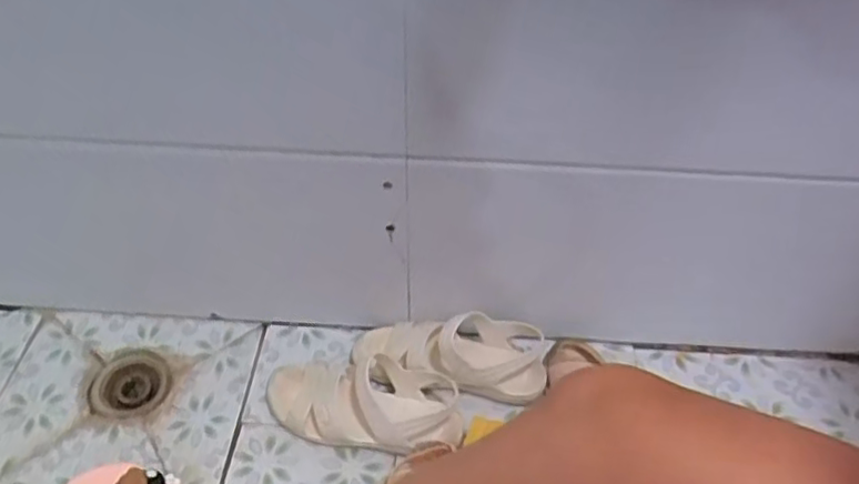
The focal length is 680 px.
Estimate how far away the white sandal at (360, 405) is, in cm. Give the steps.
Opposite edges: (266, 391), (461, 416)
Actual span ≈ 23.7 cm
Span in the image = √((461 - 266)² + (416 - 391)²) = 197 px
Distance = focal length × actual span / span in the image = 680 × 23.7 / 197 = 81.8 cm
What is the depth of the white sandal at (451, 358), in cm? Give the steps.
Opposite edges: (362, 335), (546, 381)
Actual span ≈ 23.7 cm
Span in the image = √((546 - 362)² + (381 - 335)²) = 190 px
Distance = focal length × actual span / span in the image = 680 × 23.7 / 190 = 84.8 cm
